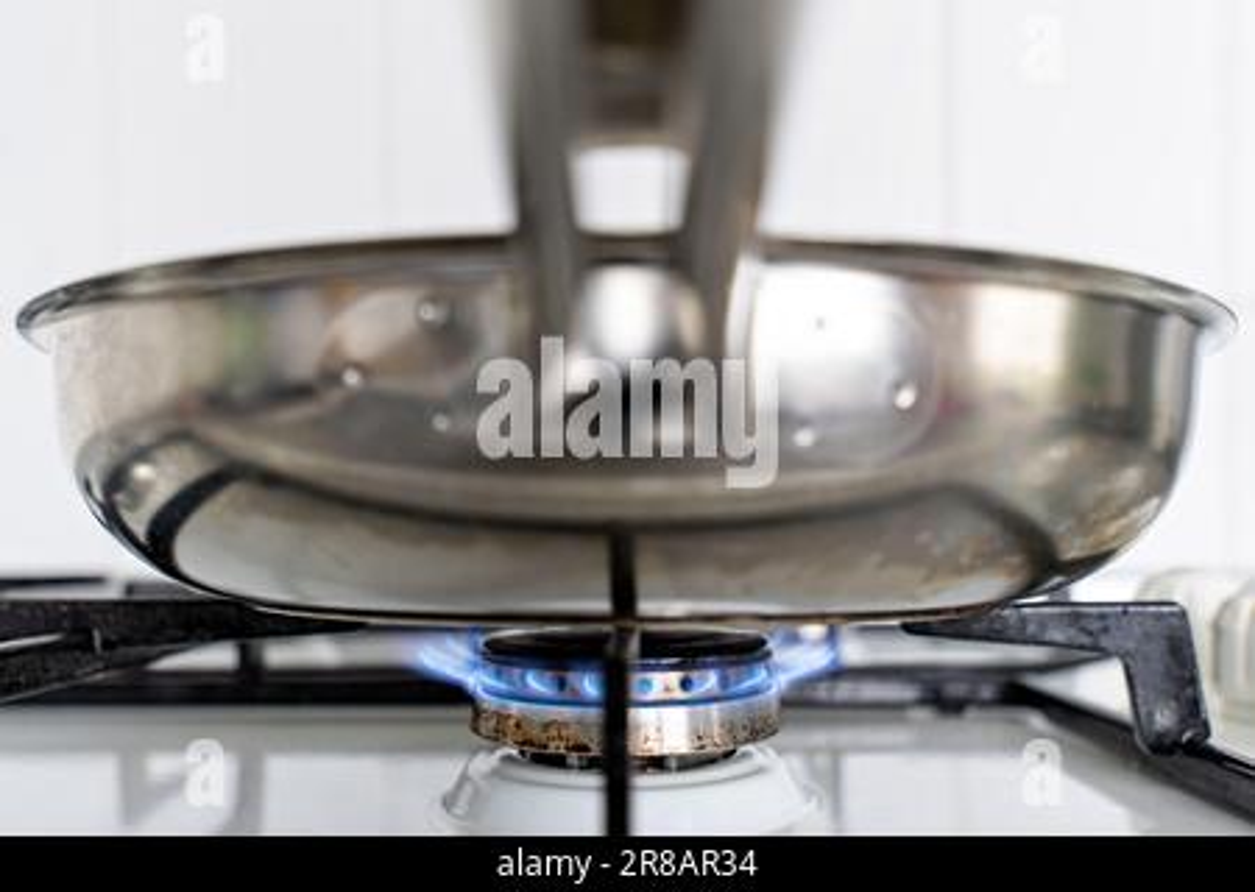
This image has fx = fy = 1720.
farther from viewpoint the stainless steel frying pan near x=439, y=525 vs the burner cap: The burner cap.
